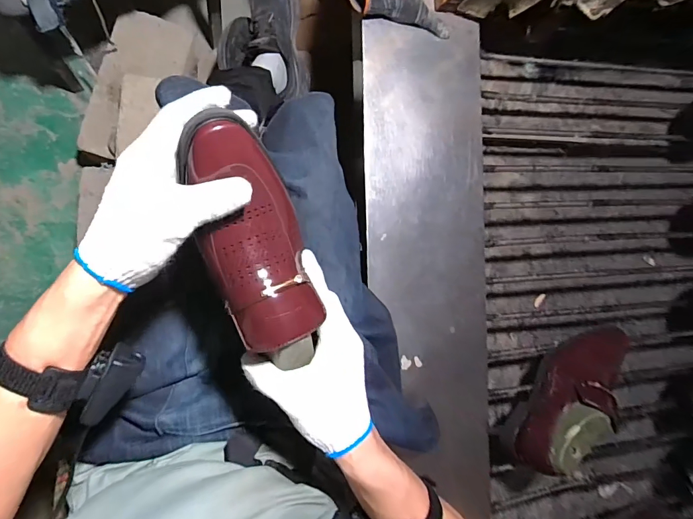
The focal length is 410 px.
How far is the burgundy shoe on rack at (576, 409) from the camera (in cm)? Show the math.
Edge pixels: (615, 325), (539, 472)
Physical span ≈ 28.4 cm
Span in pixels = √((615 - 539)² + (472 - 325)²) = 165 px
Depth = focal length × physical span / span in pixels = 410 × 28.4 / 165 = 70.6 cm
